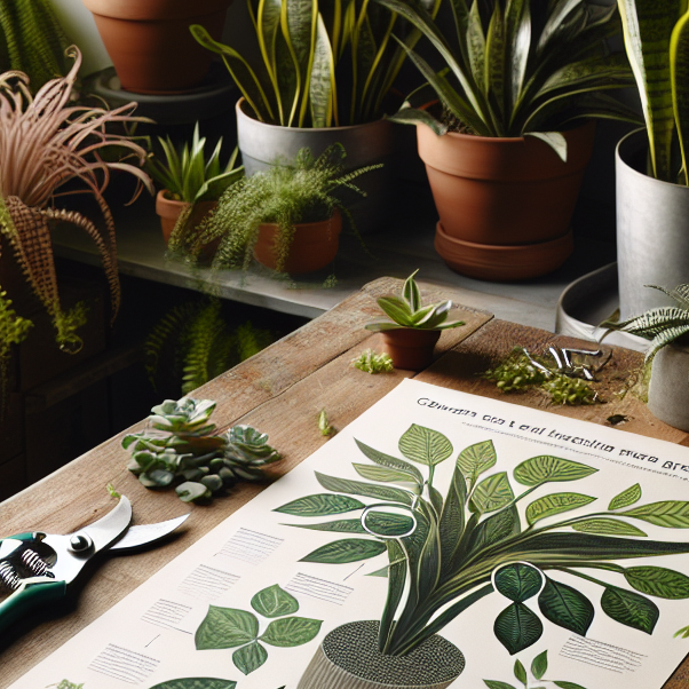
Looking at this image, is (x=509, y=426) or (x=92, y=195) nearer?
(x=509, y=426)

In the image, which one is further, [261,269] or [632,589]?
[261,269]

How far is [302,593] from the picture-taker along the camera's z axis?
3.52 feet

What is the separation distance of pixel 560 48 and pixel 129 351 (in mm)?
858

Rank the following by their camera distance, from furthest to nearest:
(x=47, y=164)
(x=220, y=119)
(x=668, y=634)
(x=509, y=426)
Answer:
(x=220, y=119)
(x=47, y=164)
(x=509, y=426)
(x=668, y=634)

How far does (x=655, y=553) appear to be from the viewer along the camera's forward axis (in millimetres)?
1123

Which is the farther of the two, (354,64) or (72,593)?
(354,64)

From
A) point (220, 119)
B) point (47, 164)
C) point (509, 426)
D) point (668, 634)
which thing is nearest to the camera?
point (668, 634)

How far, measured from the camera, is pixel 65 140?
218 centimetres

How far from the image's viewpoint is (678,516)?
3.85 ft

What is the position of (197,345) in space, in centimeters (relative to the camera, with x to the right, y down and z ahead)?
(-22, 0, 202)

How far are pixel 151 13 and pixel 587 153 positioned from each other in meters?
0.76

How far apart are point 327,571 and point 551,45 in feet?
3.68

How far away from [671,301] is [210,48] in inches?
33.4

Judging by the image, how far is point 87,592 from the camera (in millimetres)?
1084

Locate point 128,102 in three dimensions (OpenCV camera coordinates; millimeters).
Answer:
(-370, -415, 2298)

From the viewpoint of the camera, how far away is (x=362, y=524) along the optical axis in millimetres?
1163

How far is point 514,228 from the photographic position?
2048 mm

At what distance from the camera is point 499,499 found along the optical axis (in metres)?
1.19

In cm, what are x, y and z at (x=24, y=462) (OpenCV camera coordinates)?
(-52, 19, 217)

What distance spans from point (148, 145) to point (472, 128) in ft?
1.87

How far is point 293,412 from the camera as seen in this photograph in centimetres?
136

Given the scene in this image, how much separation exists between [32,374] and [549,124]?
887mm
